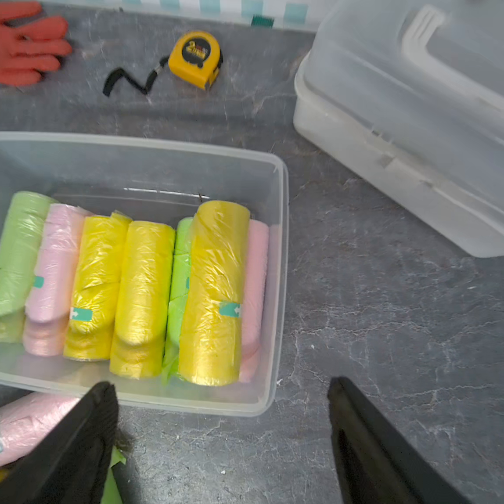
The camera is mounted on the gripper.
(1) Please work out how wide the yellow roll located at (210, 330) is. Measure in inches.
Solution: 1.7 in
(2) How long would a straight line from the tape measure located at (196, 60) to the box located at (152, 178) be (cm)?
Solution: 15.1 cm
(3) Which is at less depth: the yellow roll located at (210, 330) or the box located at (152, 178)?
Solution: the yellow roll
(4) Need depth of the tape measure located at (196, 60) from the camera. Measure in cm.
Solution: 36.1 cm
